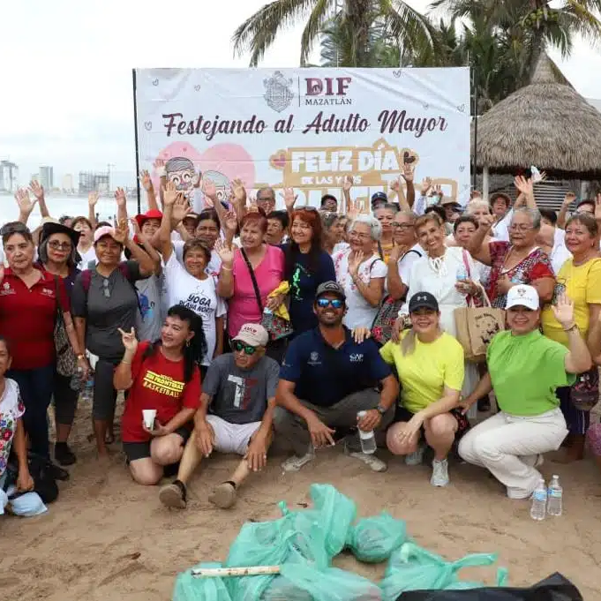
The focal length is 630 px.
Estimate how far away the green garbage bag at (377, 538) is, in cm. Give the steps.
Edges: (348, 538), (408, 538)
True size ≈ 30.5 cm
Size in pixels = 408 - 348 = 60 px
Depth = focal length × true size / size in pixels = 630 × 30.5 / 60 = 320.2 cm
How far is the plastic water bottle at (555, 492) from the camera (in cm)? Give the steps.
Edges: (556, 474), (554, 516)
True size ≈ 24.8 cm
Size in pixels = √((556 - 554)² + (516 - 474)²) = 42 px
Depth = focal length × true size / size in pixels = 630 × 24.8 / 42 = 372.0 cm
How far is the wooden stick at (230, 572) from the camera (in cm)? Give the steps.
Edges: (190, 573), (280, 570)
True size ≈ 38.8 cm
Size in pixels = √((280 - 190)² + (573 - 570)²) = 90 px
Depth = focal length × true size / size in pixels = 630 × 38.8 / 90 = 271.6 cm
